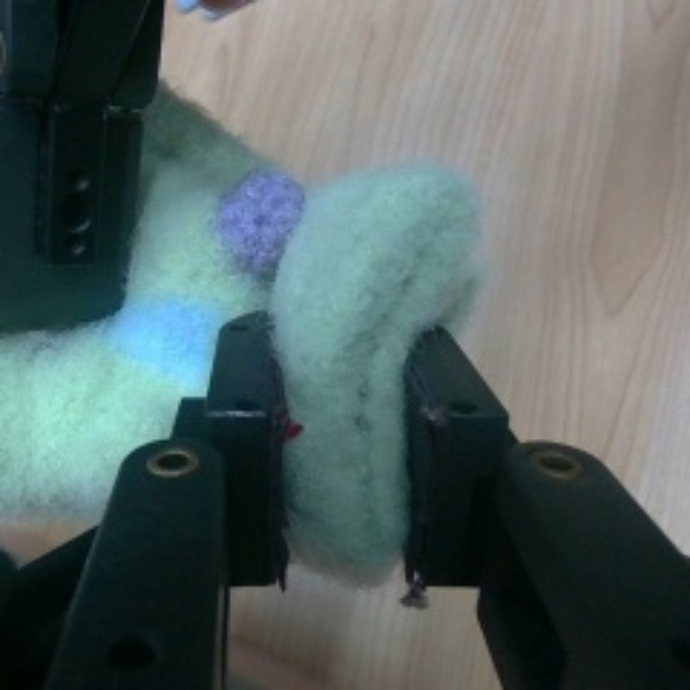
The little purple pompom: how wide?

1.1 cm.

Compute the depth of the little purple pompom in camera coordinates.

9.0 cm.

